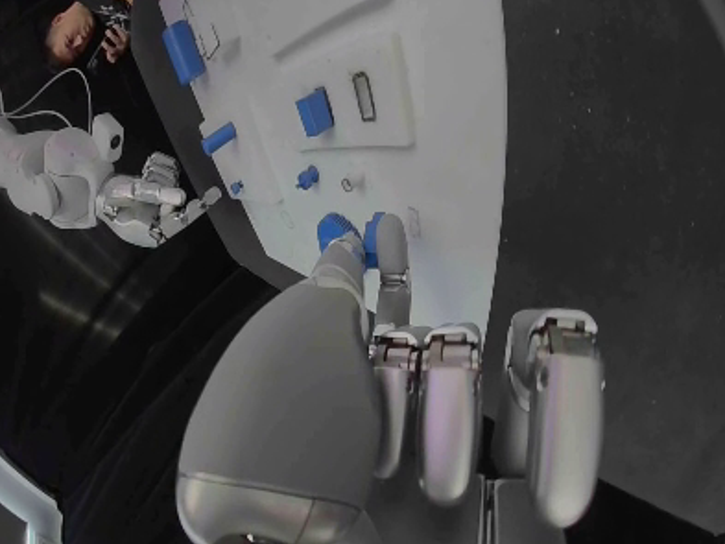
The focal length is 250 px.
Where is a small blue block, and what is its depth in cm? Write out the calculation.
Position in the image: (314, 111)
Edges: (309, 96), (321, 131)
Apparent size = √((321 − 309)² + (131 − 96)²) = 37 px
True size ≈ 2.0 cm
Distance from the camera = focal length × true size ÷ apparent size = 250 × 2.0 ÷ 37 = 13.5 cm
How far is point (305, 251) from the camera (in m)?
0.325
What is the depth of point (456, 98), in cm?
10.3
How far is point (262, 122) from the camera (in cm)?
22.0
